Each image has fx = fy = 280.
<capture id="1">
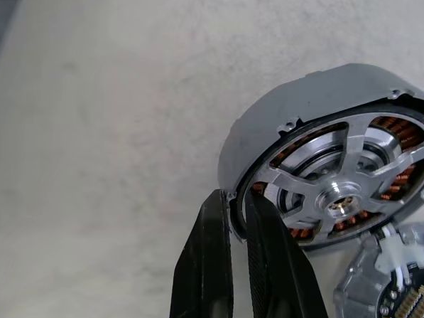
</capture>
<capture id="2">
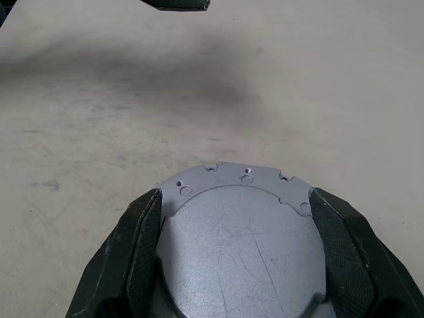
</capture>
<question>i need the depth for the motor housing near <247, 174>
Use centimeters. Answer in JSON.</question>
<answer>{"value_cm": 11.5}</answer>
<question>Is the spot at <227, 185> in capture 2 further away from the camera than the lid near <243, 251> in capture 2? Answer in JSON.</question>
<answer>{"value": true}</answer>
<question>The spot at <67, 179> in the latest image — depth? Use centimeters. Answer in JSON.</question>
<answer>{"value_cm": 14.3}</answer>
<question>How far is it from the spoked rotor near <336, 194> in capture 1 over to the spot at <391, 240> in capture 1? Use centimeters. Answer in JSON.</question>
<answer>{"value_cm": 5.6}</answer>
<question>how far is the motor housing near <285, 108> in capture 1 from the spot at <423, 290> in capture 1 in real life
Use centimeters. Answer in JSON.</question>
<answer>{"value_cm": 12.0}</answer>
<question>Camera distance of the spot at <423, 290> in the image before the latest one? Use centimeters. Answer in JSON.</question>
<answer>{"value_cm": 13.5}</answer>
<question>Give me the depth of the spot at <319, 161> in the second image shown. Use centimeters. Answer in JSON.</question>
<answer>{"value_cm": 15.6}</answer>
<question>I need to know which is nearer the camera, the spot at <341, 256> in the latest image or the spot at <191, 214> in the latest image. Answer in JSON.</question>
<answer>{"value": "spot at <341, 256> in the latest image"}</answer>
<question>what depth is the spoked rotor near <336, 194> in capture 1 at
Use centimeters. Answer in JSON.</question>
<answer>{"value_cm": 10.3}</answer>
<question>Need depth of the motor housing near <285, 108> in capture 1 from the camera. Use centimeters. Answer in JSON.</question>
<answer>{"value_cm": 8.7}</answer>
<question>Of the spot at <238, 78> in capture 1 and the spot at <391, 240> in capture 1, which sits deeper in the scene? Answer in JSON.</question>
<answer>{"value": "spot at <238, 78> in capture 1"}</answer>
